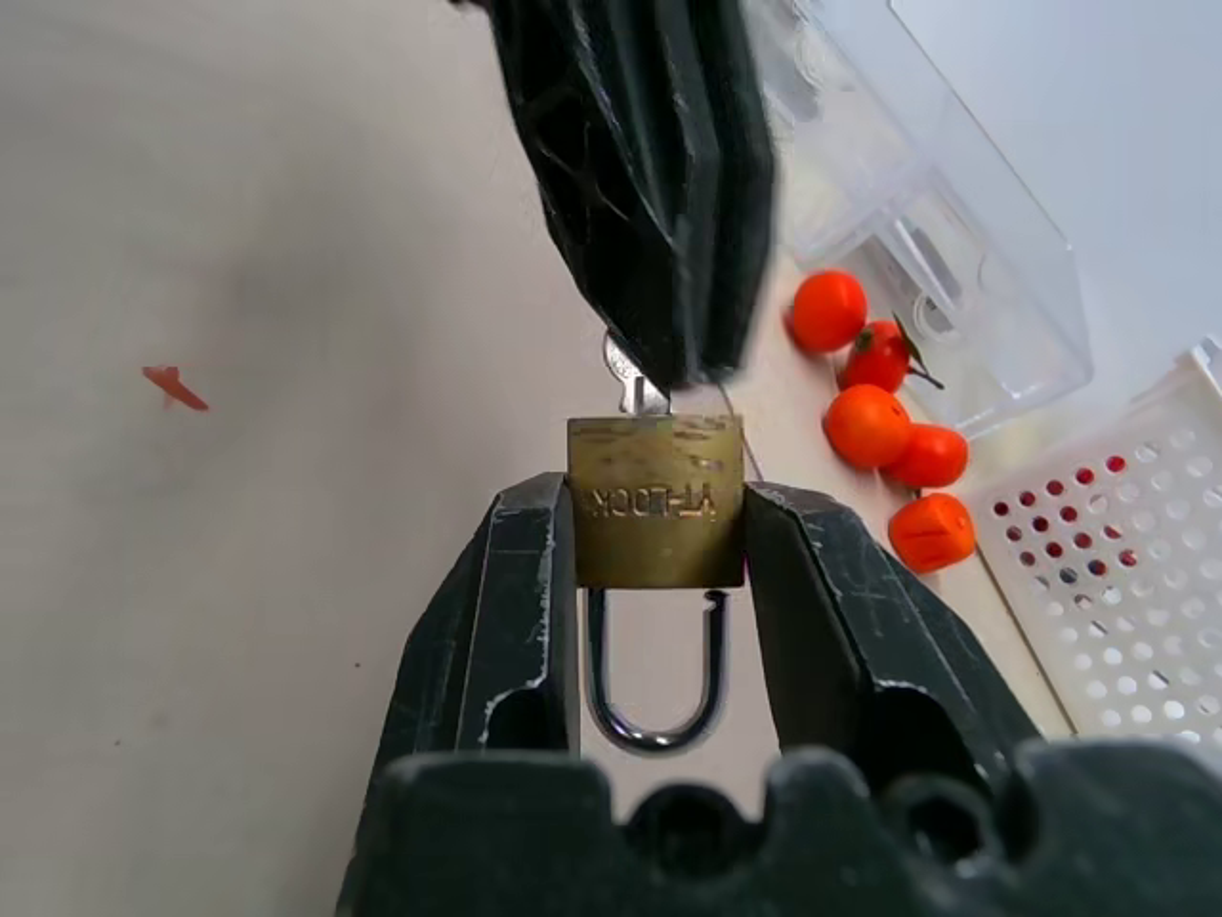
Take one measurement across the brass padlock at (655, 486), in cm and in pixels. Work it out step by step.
True size ≈ 2.4 cm
Edges: (655, 417), (655, 587)
Apparent size = 587 - 417 = 170 px
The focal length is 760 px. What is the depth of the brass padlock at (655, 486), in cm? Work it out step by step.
Distance = focal length × true size / apparent size = 760 × 2.4 / 170 = 10.7 cm
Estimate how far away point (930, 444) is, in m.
0.367
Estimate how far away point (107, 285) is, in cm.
16.9
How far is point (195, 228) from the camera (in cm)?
19.1
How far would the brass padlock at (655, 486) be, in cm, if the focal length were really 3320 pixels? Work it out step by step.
Distance = focal length × true size / apparent size = 3320 × 2.4 / 170 = 46.9 cm
